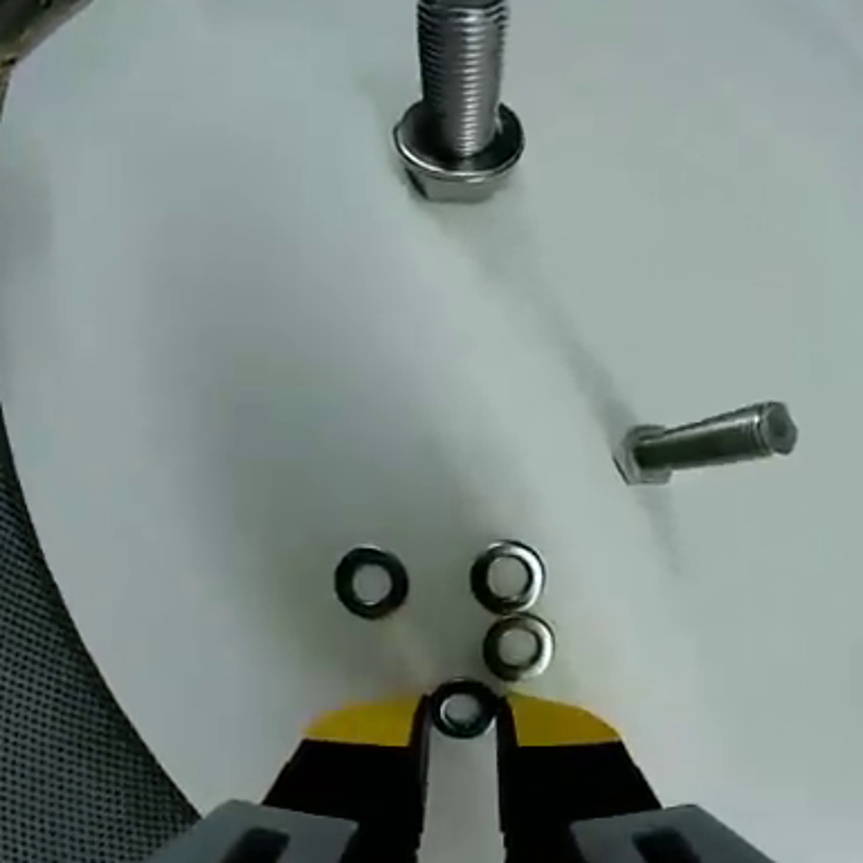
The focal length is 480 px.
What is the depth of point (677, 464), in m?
0.098
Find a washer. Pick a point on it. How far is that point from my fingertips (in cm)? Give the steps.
Where the fingertips would meet: at (482, 684), depth ≈ 12.8 cm
Washer: at (500, 551), depth ≈ 12.3 cm
Forward = object depth − fingertip depth = 12.3 − 12.8 = -0.5 cm
Right of the fingertips ≈ 0.4 cm
Down from the fingertips ≈ -3.9 cm
Distance = √(forward² + right² + down²) = √((-0.5)² + 0.4² + (-3.9)²) = 4.0 cm
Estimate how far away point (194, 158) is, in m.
0.125
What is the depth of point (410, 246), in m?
0.123
